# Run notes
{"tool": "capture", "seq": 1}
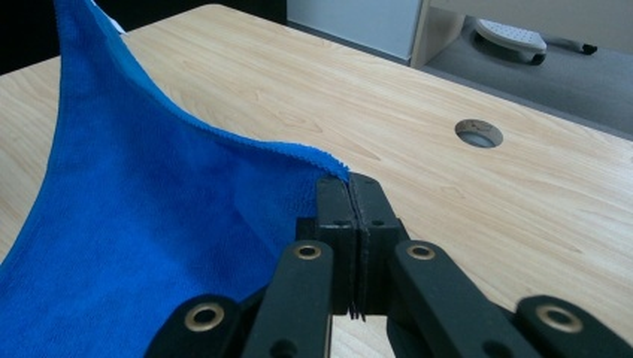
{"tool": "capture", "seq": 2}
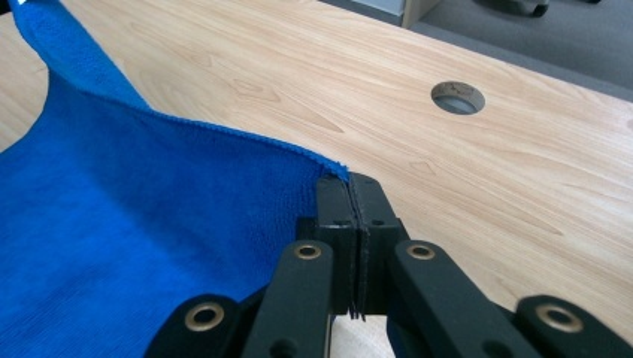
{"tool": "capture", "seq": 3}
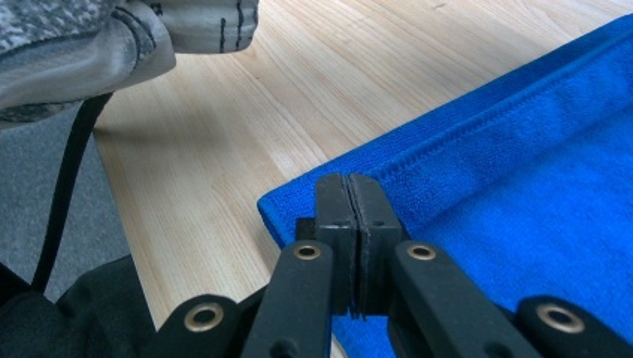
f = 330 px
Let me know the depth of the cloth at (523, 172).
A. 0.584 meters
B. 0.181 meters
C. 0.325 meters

B

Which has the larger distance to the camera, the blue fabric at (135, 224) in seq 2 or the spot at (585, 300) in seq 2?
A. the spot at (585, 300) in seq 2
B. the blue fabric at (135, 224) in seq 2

B

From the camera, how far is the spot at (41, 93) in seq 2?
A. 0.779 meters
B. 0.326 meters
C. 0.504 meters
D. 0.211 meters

B

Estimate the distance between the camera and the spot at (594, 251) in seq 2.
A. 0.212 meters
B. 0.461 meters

A

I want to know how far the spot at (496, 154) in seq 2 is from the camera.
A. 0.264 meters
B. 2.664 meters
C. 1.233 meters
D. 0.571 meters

A

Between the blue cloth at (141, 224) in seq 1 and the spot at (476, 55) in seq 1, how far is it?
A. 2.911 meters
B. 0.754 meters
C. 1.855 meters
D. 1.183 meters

C

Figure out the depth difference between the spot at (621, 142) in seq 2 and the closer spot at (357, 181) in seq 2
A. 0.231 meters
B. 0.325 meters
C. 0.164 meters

C

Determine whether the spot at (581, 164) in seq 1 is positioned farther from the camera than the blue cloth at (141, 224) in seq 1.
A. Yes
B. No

A

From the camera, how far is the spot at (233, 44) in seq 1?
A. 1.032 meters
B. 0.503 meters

B

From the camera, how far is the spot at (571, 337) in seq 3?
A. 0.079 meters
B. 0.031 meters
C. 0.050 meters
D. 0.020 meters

C

